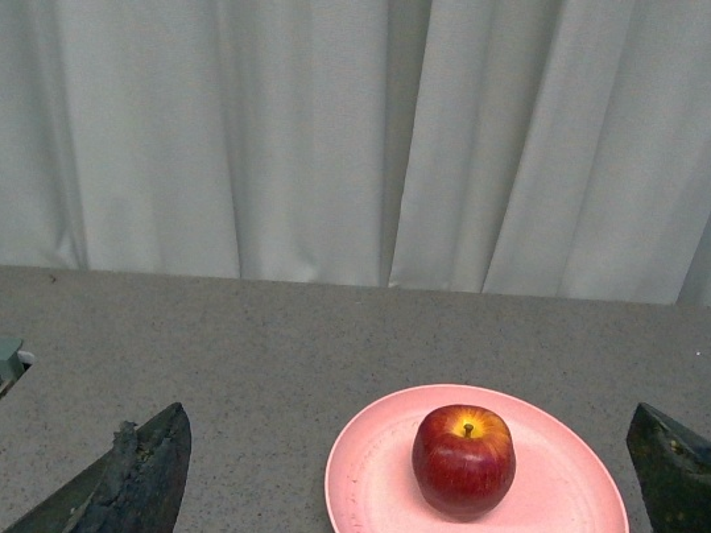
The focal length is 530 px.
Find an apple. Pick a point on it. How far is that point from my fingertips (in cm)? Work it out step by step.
Where the fingertips would meet: at (408, 420), depth ≈ 10.2 cm
Apple: at (463, 449), depth ≈ 36.7 cm
Forward = object depth - fingertip depth = 36.7 - 10.2 = 26.5 cm
Right of the fingertips ≈ 6.5 cm
Down from the fingertips ≈ 6.8 cm
Total distance = √(forward² + right² + down²) = √(26.5² + 6.5² + 6.8²) = 28.1 cm
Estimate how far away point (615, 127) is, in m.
0.590
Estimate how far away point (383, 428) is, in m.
0.462
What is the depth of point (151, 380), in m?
0.529
